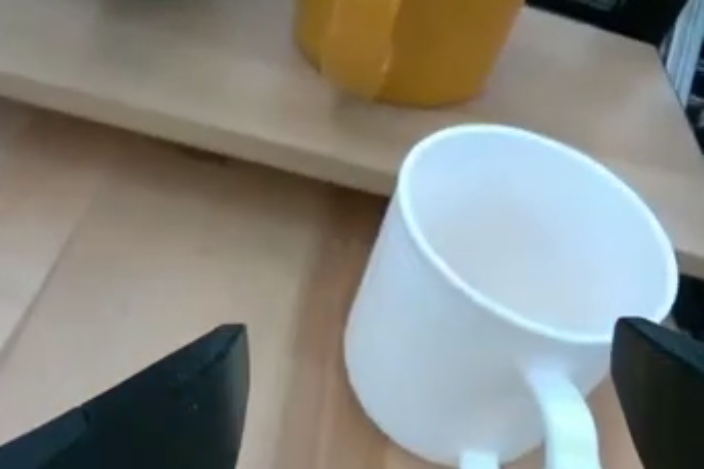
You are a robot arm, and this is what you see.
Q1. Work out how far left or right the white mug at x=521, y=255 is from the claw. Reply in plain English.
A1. The sideways correction needed to align the end effector with the white mug at x=521, y=255 is 4.5cm to the right.

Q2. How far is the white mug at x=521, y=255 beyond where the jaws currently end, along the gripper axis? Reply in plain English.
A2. Looking down the gripper's axis, the fingertips are behind the white mug at x=521, y=255 by 12.5cm.

